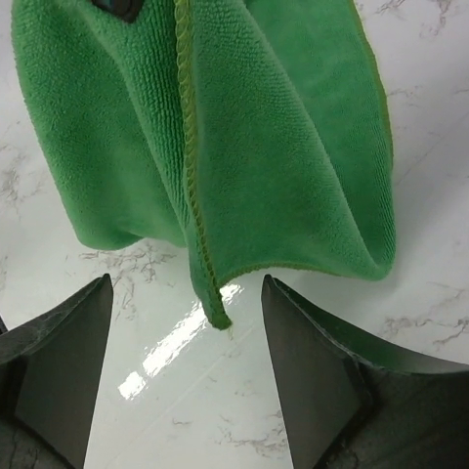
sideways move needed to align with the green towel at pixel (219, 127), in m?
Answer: right 0.012 m
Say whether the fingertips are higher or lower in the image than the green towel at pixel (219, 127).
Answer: lower
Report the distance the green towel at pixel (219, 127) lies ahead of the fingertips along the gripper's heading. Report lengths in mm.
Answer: 28 mm
